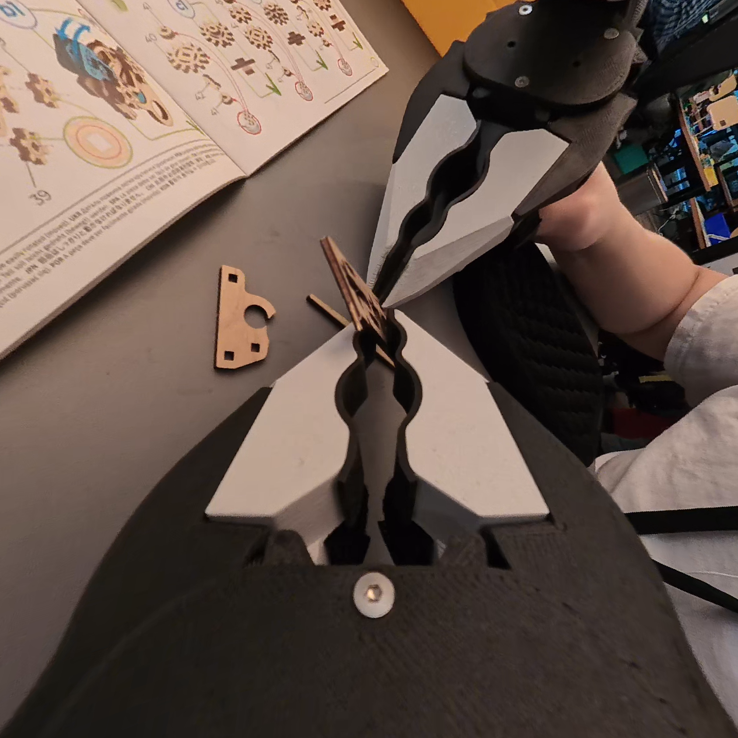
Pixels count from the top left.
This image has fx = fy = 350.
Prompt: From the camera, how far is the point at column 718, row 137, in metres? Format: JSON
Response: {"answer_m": 3.987}

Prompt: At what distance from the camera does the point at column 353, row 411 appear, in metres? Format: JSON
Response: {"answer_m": 0.107}

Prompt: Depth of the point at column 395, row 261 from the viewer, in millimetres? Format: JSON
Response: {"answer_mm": 151}

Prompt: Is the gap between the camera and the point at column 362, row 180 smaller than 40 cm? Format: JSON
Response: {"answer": true}

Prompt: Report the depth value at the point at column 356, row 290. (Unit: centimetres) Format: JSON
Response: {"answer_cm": 11.1}

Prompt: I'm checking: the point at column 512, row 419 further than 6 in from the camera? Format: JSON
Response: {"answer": false}

